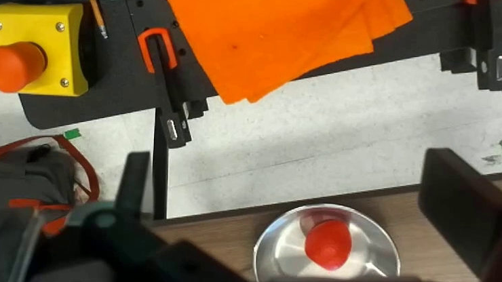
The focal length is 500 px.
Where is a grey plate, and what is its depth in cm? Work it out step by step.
Pixel: (282, 263)
Endpoints: (254, 246), (390, 238)
Apparent size = √((390 - 254)² + (246 - 238)²) = 136 px
Physical size ≈ 13.7 cm
Distance = focal length · physical size / apparent size = 500 · 13.7 / 136 = 50.4 cm
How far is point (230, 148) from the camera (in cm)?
120.8
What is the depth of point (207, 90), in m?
0.52
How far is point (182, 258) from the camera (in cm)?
9.3
